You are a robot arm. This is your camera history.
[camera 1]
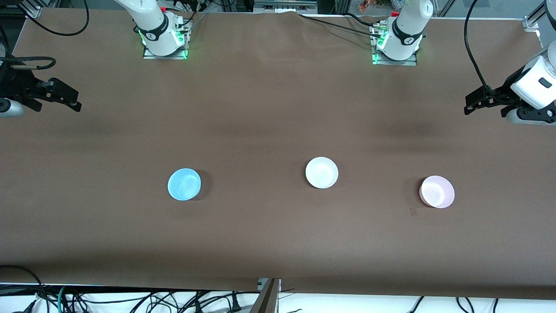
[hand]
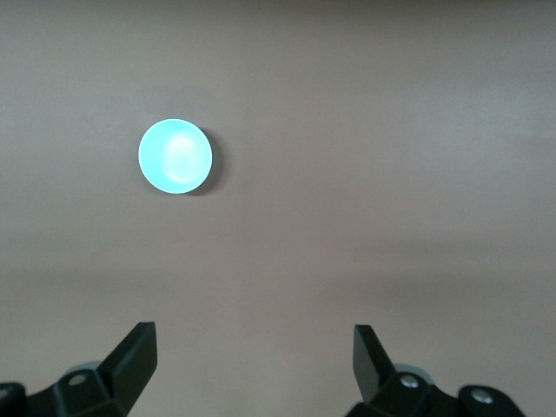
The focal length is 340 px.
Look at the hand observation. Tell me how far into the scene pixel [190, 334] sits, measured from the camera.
62.6 cm
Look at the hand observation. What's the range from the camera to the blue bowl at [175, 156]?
58.0 cm
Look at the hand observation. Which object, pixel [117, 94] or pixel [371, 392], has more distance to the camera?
Pixel [117, 94]
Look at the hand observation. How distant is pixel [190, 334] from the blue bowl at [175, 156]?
32.9 cm
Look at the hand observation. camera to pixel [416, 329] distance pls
61.8 cm
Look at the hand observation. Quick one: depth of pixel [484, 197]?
58.8 cm
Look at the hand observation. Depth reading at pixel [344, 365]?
62.9 cm
